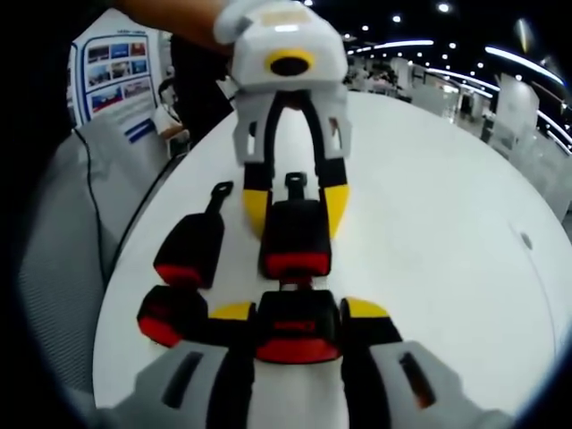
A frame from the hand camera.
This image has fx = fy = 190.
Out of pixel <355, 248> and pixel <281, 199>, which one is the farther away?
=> Pixel <281, 199>, I'd say.
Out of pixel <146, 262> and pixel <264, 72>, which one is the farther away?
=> Pixel <146, 262>, I'd say.
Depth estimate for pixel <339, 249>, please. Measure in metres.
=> 0.160 m from the camera.
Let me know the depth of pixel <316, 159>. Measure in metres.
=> Close to 0.144 m.
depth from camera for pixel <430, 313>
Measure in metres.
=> Looks like 0.106 m.
